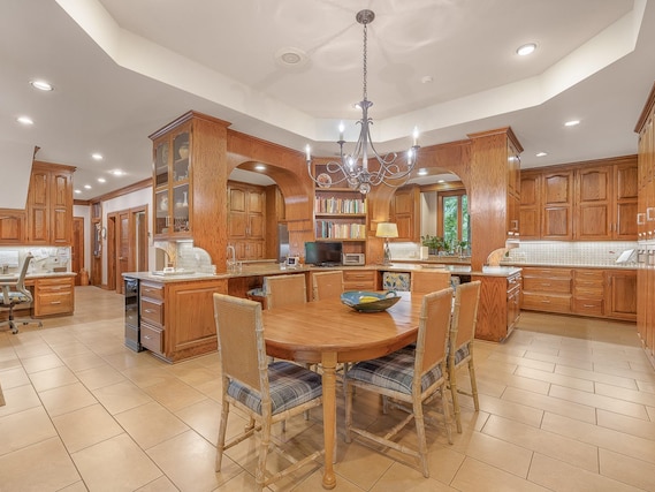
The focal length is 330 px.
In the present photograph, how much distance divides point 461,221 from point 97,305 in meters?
7.80

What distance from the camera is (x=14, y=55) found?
251 cm

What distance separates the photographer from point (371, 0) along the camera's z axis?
2.31 meters

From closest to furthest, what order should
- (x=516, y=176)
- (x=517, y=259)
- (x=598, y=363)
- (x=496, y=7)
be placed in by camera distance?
(x=496, y=7), (x=598, y=363), (x=516, y=176), (x=517, y=259)

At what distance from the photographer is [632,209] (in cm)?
534

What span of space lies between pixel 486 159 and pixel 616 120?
4.68 ft

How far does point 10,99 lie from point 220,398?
144 inches

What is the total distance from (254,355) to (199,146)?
9.41 feet

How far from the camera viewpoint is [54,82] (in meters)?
2.90

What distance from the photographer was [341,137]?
103 inches

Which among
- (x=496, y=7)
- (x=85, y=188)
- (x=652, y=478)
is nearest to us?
(x=652, y=478)

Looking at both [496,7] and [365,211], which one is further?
[365,211]

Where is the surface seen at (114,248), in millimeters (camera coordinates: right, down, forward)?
(-5604, 59, 8542)

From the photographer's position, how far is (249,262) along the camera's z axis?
21.8 feet

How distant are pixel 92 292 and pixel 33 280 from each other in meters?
3.47

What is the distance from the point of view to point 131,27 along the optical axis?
2603mm

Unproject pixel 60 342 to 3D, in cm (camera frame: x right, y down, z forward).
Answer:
(-339, 123, 411)

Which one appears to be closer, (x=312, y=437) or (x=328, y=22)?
(x=312, y=437)

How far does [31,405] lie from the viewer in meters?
2.52

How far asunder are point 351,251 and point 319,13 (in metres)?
3.56

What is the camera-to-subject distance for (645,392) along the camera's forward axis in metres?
2.78

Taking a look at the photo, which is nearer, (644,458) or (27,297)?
(644,458)

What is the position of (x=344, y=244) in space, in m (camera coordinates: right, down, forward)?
(0.28, -0.02, 5.47)
